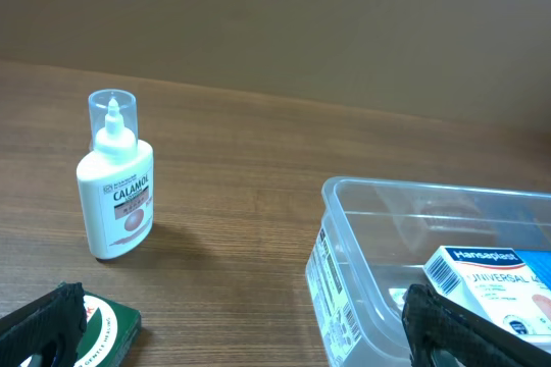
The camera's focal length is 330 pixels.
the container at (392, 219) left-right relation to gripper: right
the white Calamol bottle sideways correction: 9 centimetres left
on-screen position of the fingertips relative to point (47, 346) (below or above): above
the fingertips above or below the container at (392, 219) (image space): below
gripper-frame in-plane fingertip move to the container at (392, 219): 13 centimetres right / 8 centimetres down
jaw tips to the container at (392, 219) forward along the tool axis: 18 centimetres
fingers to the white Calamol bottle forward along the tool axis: 14 centimetres
